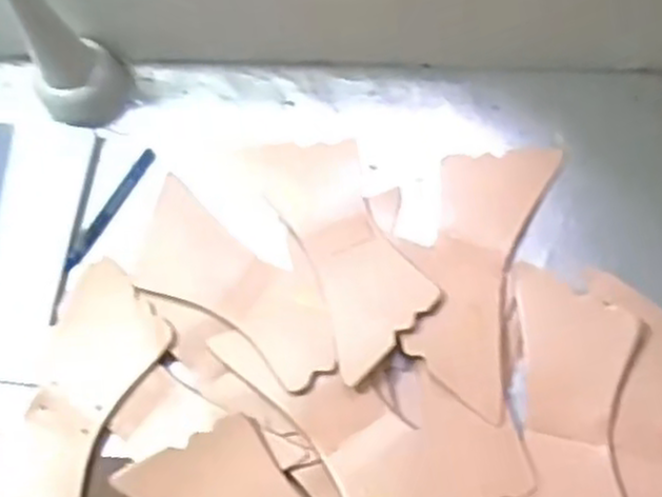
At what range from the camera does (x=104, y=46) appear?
0.672 metres

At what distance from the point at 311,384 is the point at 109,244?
0.651ft

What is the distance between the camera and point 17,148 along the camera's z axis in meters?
0.659

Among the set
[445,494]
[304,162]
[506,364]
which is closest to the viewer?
[445,494]

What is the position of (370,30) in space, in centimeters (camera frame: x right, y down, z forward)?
(3.4, -18.4, 67.4)

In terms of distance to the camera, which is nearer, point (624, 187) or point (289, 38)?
point (624, 187)

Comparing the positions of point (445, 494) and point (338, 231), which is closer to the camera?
point (445, 494)

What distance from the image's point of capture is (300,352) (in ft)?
1.882

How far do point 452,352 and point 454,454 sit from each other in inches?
2.85

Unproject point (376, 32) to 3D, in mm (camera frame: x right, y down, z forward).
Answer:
(38, -182, 675)

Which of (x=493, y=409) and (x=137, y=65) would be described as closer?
(x=493, y=409)

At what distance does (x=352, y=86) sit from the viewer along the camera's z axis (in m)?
0.672

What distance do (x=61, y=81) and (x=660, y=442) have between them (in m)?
0.517

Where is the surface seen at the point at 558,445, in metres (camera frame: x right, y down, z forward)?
(0.157, 0.136, 0.551)

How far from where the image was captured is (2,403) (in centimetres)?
59.2

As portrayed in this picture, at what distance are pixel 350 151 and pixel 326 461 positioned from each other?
24.7 cm

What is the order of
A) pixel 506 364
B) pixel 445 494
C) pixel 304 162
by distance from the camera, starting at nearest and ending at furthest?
1. pixel 445 494
2. pixel 506 364
3. pixel 304 162

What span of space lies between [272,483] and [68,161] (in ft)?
1.009

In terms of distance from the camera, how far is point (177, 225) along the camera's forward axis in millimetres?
631

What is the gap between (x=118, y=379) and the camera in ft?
1.920

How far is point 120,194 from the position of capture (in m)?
0.644

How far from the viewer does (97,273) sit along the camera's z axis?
2.038 ft

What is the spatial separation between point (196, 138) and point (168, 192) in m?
0.051
